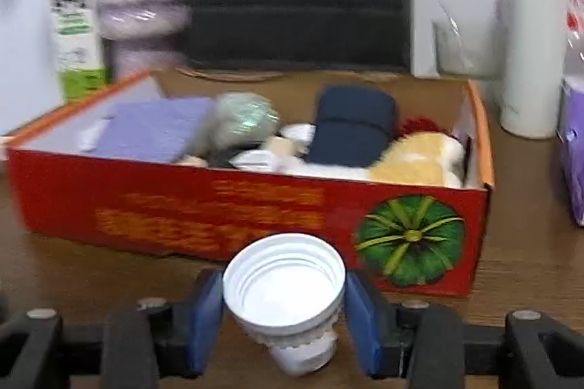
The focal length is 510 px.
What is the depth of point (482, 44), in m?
0.548
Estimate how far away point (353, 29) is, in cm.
52.7
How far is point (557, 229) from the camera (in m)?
0.325
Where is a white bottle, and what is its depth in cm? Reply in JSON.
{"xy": [284, 298], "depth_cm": 13.4}
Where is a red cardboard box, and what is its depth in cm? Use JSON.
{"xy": [215, 209], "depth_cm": 28.5}
